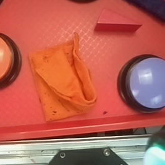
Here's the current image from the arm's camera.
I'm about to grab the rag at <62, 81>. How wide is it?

0.079 m

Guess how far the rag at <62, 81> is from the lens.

0.281 m

